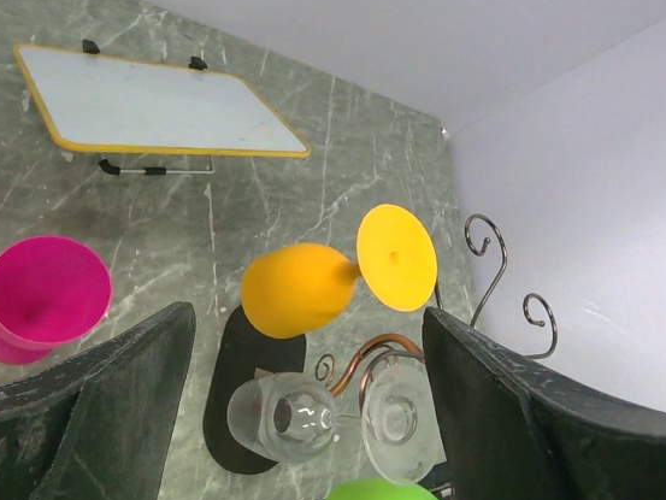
How far are the spot at 346,410 and the spot at 550,337 from each other in cm? Use a full sentence.
The estimated distance from the spot at 550,337 to the spot at 346,410 is 46.7 centimeters.
the spot at 360,310 further from lens than the spot at 458,374
Reply YES or NO.
YES.
What is the distance between the camera and the rack at 505,254 in cm? Use a full sentence. It may not be in the frame, in which case answer "absent".
The camera's distance to the rack at 505,254 comes out to 100.6 centimeters.
